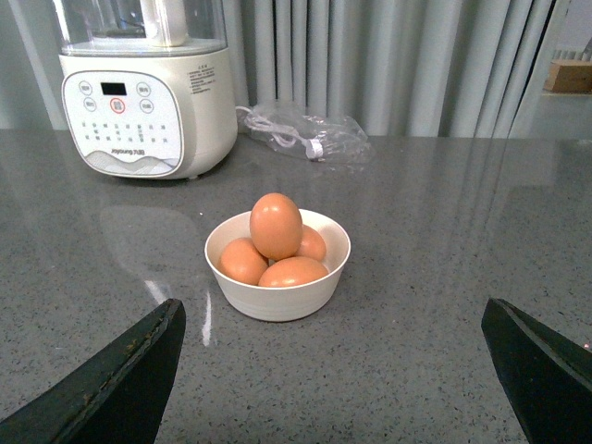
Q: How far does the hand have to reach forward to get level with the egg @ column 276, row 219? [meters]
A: 0.175
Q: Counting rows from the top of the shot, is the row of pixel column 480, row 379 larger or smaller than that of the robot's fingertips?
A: larger
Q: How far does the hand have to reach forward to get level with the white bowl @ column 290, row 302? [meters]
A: 0.132
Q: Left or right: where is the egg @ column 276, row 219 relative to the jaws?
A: left
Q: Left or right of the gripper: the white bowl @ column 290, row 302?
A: left
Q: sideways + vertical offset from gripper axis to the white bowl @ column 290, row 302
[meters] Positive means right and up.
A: -0.013, -0.116
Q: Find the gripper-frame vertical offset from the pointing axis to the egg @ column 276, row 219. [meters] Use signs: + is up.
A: -0.069
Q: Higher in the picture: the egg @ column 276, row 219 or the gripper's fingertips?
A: the egg @ column 276, row 219
